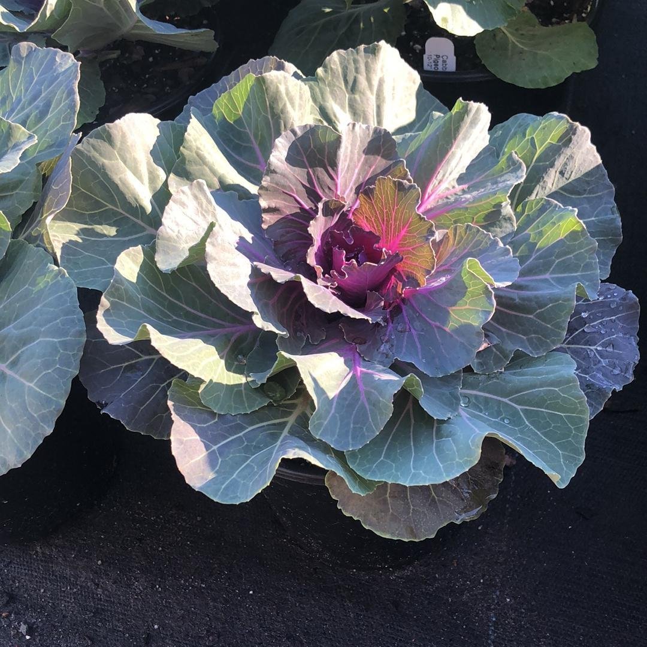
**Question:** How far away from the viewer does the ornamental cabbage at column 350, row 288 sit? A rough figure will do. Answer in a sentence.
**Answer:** The ornamental cabbage at column 350, row 288 sits about 72 centimeters away.

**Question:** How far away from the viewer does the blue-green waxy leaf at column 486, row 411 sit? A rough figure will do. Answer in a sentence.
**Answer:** The blue-green waxy leaf at column 486, row 411 sits about 72 centimeters away.

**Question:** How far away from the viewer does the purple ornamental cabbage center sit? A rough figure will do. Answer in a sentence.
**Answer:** The purple ornamental cabbage center sits about 72 centimeters away.

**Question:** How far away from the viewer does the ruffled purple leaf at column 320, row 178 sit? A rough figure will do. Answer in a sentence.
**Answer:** The ruffled purple leaf at column 320, row 178 sits about 72 centimeters away.

